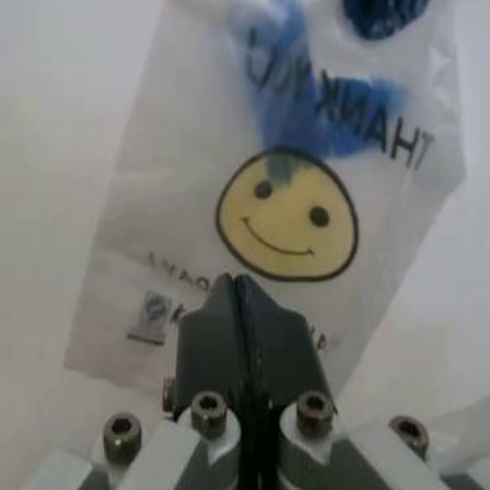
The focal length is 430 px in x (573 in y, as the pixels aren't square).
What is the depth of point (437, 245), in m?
0.397
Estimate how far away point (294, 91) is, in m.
0.304
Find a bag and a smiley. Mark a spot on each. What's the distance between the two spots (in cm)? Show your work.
Bag: at (293, 156), depth: about 32.4 cm
Smiley: at (286, 219), depth: about 34.8 cm
Difference across the image: about 3.2 cm
Depth difference = 34.8 - 32.4 = 2.4 cm
Straight-line distance = sqrt(difference across the image^2 + depth difference^2) = sqrt(3.2^2 + 2.4^2) = 4.0 cm
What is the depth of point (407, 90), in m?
0.319
